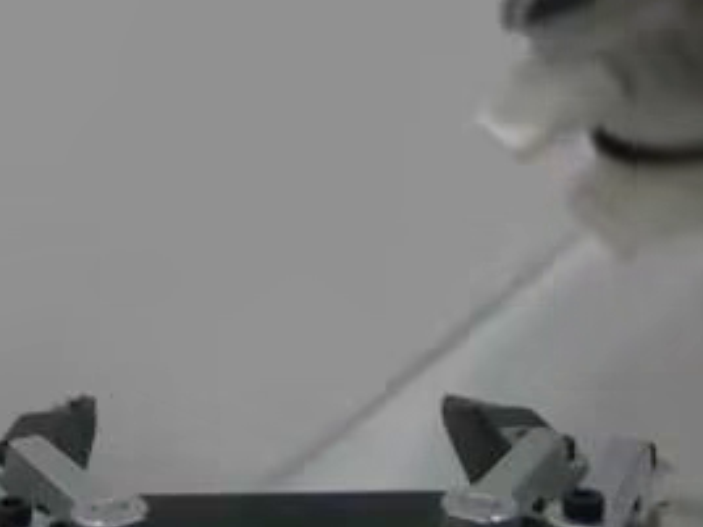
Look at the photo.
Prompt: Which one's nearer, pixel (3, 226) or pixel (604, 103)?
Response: Pixel (604, 103).

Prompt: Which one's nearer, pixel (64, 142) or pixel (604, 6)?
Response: Pixel (604, 6).

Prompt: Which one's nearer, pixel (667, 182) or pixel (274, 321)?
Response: Pixel (667, 182).

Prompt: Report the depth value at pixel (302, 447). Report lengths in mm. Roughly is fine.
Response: About 746 mm.

